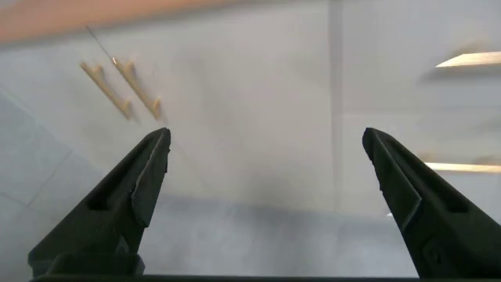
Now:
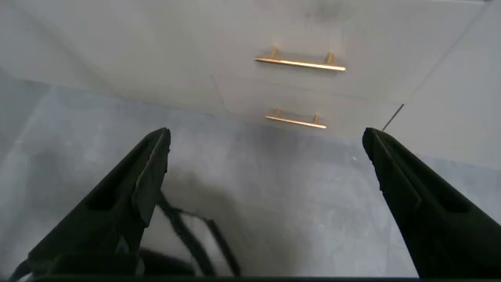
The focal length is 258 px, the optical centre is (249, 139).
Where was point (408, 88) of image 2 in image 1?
out of view
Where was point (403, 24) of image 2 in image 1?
out of view
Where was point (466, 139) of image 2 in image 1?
out of view
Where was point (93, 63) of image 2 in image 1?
[215, 174]
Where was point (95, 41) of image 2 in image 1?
[233, 156]
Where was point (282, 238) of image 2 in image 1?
out of view
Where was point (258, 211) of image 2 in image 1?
out of view
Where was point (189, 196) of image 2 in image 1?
out of view
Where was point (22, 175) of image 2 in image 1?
out of view
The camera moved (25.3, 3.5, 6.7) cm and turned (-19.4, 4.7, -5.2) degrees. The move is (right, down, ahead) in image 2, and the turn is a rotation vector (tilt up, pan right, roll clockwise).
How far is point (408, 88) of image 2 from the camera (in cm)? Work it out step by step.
In image 1: out of view, so can't triangulate
Depth ≈ 44.6 cm
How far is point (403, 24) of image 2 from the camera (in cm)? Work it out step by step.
In image 1: out of view, so can't triangulate
Depth ≈ 33.4 cm
